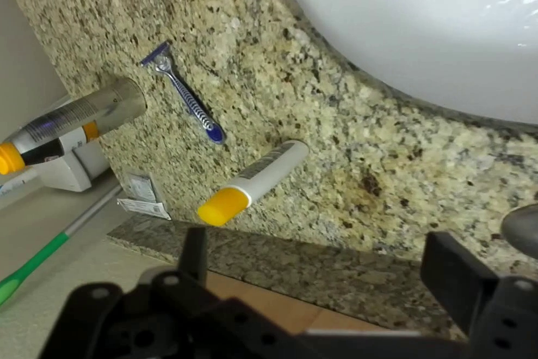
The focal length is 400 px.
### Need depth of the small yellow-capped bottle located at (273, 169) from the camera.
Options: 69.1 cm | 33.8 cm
33.8 cm

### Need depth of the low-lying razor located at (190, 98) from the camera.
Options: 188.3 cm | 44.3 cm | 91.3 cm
44.3 cm

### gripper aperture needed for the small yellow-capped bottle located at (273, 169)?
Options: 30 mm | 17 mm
30 mm

